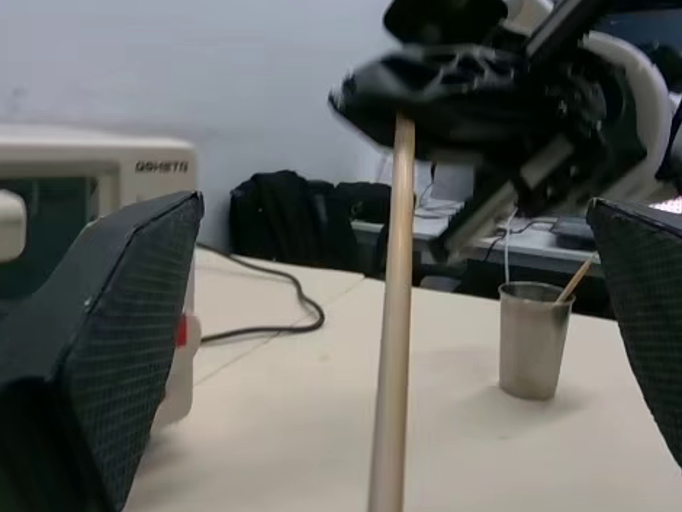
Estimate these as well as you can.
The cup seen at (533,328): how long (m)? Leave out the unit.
0.102
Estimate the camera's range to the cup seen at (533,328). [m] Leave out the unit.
0.464
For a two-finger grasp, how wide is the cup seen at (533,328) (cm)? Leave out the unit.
5.2
